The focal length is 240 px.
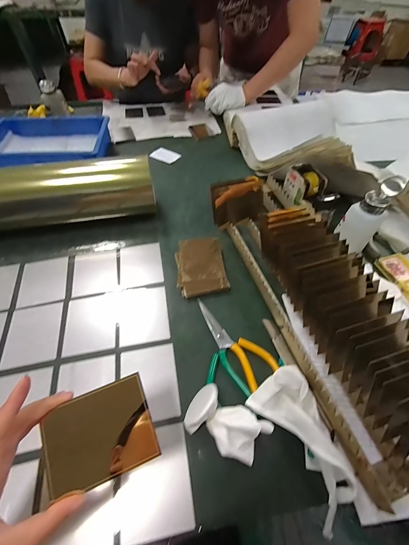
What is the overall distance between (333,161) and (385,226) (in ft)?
0.686

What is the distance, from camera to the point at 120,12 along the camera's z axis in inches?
31.38

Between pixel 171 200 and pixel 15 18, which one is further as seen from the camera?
pixel 15 18

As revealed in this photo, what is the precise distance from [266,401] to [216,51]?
45.37 inches

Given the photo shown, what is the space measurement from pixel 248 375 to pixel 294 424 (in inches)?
3.11

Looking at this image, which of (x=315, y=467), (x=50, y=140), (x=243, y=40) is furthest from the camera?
(x=243, y=40)

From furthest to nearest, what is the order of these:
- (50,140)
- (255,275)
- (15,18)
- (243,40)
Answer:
(15,18) → (243,40) → (50,140) → (255,275)

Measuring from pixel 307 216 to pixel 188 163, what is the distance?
39.5 cm

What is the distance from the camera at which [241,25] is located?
2.652 ft

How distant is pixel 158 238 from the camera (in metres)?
0.513

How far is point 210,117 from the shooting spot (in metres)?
0.838

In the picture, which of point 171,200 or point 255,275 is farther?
point 171,200

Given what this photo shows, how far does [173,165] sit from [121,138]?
0.225 meters

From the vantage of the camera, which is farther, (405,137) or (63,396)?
(405,137)

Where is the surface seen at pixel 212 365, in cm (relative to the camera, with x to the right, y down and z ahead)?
(1.2, 13.8, 35.8)

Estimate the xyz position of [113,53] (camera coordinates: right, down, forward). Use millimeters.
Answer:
(-324, -782, 862)

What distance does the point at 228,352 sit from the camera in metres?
0.370

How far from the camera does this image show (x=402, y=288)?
43.6 cm

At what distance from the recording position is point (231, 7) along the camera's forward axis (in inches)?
30.18

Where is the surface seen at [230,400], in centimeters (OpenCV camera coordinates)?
(3.6, 17.6, 33.1)

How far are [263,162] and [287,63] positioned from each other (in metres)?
0.373

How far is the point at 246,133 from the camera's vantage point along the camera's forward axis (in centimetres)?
65.0

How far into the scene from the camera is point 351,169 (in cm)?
48.5
